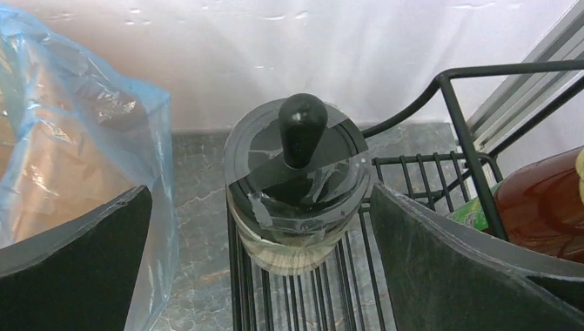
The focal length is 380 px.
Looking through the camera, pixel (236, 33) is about 30.8 cm away.
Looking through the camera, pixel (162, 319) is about 36.2 cm away.
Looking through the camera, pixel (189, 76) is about 35.4 cm away.
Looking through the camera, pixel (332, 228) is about 15.8 cm away.
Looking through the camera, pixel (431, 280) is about 10.0 cm away.
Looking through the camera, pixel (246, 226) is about 16.5 cm away.
